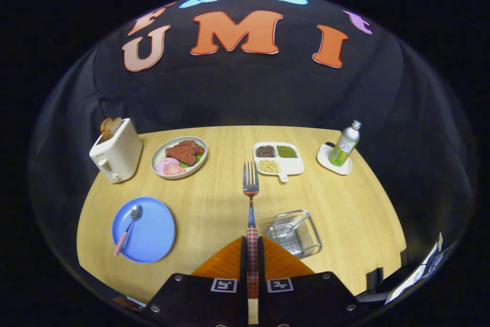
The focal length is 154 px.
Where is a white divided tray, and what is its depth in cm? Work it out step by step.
Position in the image: (293, 165)
Opposite edges: (255, 161), (303, 161)
Size in the image = 303 - 255 = 48 px
Actual size ≈ 14.8 cm
Depth = focal length · actual size / size in the image = 154 · 14.8 / 48 = 47.5 cm
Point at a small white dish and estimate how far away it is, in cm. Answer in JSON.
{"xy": [326, 158], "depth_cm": 48.8}
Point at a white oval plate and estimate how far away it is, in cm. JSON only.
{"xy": [159, 158], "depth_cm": 45.2}
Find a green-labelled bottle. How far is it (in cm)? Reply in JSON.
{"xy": [345, 143], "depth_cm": 40.3}
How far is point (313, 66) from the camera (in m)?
0.447
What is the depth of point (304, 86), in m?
0.538
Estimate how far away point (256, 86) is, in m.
0.545
